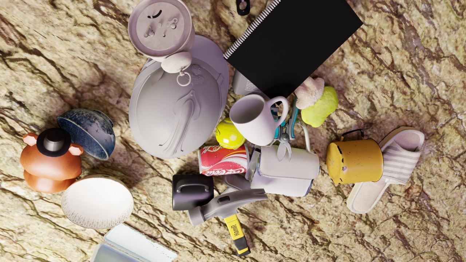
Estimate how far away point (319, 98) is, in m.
0.668
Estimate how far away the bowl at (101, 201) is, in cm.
71.8
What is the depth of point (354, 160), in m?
0.716
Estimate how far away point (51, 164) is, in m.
0.589
